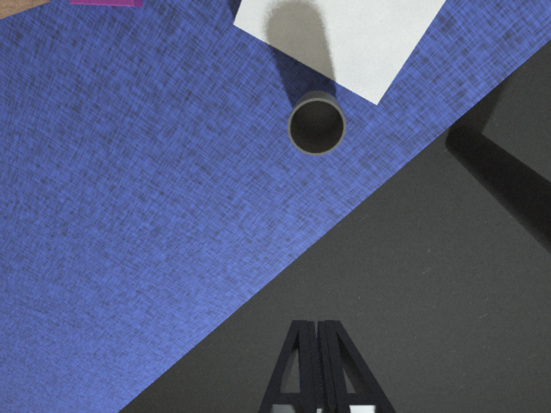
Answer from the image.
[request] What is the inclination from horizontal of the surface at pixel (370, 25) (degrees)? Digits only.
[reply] 0
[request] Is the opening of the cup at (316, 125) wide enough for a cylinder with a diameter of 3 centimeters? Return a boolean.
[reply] True
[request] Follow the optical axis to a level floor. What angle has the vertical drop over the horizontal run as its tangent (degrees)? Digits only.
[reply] 59
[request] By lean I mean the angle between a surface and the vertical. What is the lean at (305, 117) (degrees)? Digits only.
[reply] 90
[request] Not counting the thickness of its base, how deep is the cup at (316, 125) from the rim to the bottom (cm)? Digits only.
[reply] 5
